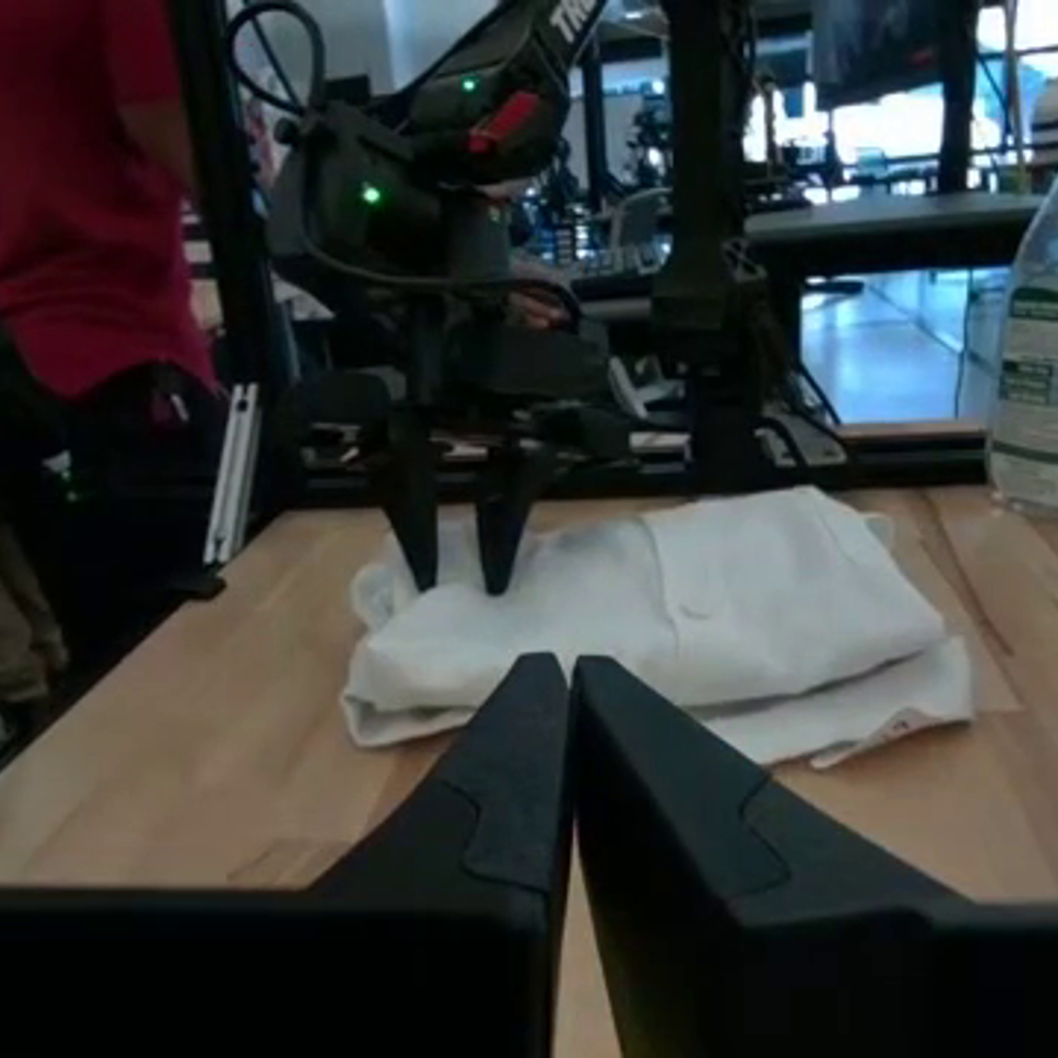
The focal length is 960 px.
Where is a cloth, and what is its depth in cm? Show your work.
Position in the image: (745, 598)
Edges: (355, 606), (948, 633)
Apparent size = sqrt((948 - 355)**2 + (633 - 606)**2) = 594 px
Real size ~ 29.9 cm
Distance from the camera = focal length * real size / apparent size = 960 * 29.9 / 594 = 48.3 cm
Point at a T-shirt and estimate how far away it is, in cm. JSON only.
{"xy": [39, 63], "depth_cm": 84.5}
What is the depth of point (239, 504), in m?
0.729
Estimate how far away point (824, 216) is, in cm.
134.3
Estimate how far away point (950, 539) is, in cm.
60.4
